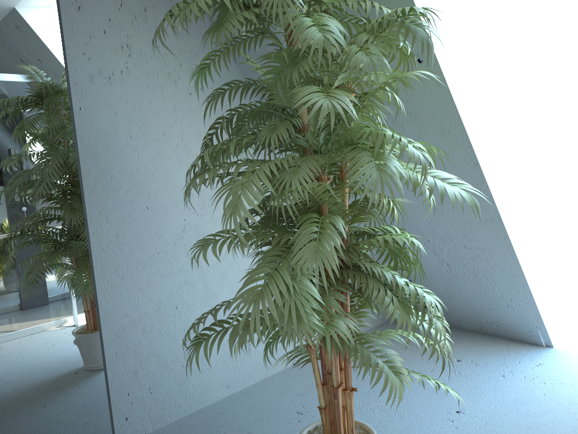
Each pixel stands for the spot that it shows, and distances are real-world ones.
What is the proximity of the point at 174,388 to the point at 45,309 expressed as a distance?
30.2 inches

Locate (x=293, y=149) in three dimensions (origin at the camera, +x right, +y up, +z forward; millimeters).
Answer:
(15, 210, 1561)

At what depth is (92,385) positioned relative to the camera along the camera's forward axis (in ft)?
7.33

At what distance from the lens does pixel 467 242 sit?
275 cm

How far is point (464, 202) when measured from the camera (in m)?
2.53

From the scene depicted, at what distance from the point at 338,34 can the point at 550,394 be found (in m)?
2.12

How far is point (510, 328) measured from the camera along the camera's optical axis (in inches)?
122

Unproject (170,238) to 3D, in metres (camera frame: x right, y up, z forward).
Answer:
(-0.58, -0.10, 2.47)

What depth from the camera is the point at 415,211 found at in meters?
2.80

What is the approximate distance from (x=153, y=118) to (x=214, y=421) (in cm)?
151

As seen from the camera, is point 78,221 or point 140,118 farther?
point 140,118

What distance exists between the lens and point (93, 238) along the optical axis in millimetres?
2205

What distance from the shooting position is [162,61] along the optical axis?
7.92 ft

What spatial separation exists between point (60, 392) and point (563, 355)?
2671 mm

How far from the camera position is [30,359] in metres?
2.06

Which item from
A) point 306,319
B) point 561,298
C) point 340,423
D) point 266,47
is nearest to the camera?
point 306,319

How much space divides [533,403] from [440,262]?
914 mm

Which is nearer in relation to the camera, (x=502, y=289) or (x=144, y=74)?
(x=144, y=74)

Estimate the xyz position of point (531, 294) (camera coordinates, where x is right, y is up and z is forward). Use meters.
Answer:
(1.34, -0.43, 2.76)

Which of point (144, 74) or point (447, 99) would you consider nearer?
point (447, 99)

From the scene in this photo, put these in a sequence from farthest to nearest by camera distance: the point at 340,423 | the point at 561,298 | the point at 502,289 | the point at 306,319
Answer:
the point at 561,298 > the point at 502,289 > the point at 340,423 > the point at 306,319

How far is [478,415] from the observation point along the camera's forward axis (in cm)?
233

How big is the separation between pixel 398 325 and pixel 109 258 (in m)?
1.38
